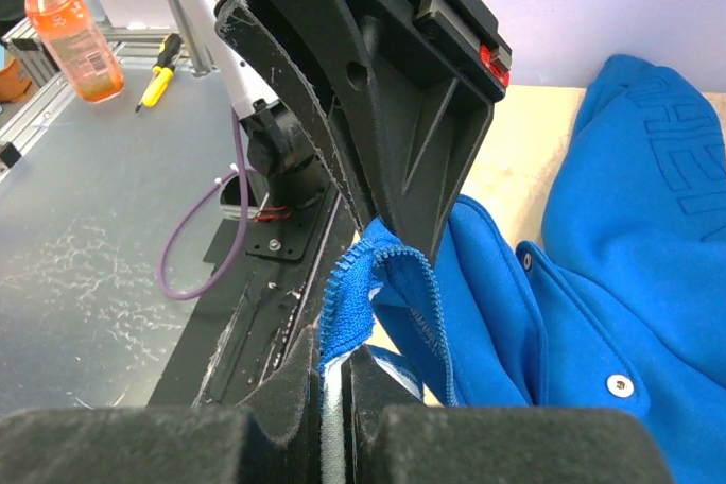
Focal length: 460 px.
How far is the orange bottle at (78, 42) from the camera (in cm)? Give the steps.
Real size ≈ 8.4 cm
Edges: (53, 58), (99, 30)
Apparent size = √((99 - 53)² + (58 - 30)²) = 54 px
Distance from the camera = focal length × real size / apparent size = 460 × 8.4 / 54 = 71.6 cm
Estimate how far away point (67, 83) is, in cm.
86.1
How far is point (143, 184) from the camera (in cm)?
65.6
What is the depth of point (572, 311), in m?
0.38
